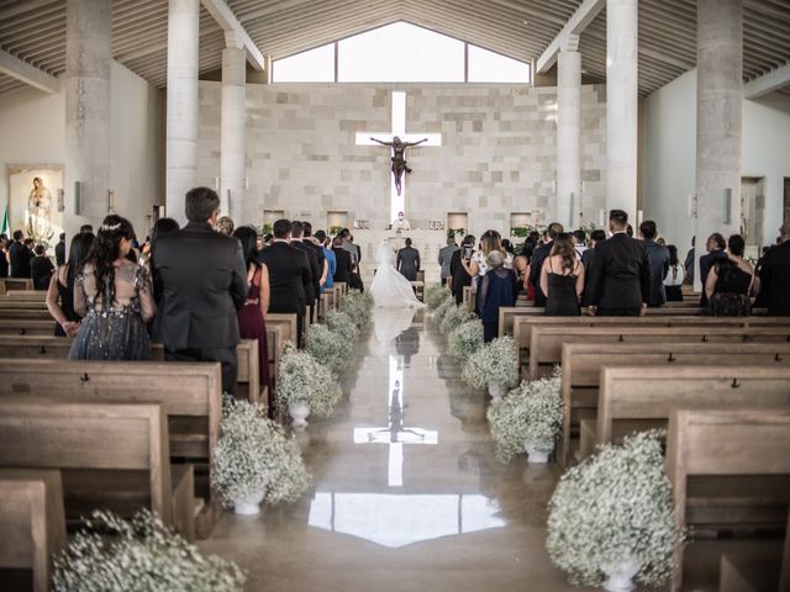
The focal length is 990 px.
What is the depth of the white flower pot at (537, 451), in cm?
605.9
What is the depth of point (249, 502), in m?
4.84
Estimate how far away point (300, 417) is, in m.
7.20
